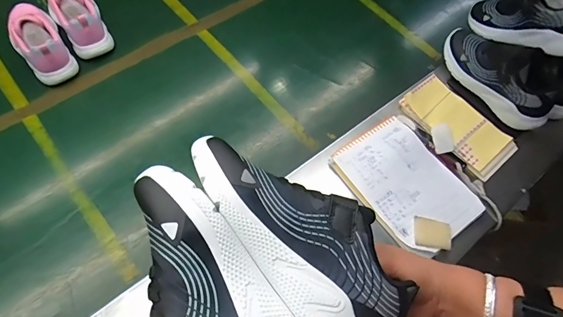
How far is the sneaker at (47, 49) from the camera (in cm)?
67.2
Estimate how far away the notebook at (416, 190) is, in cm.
60.3
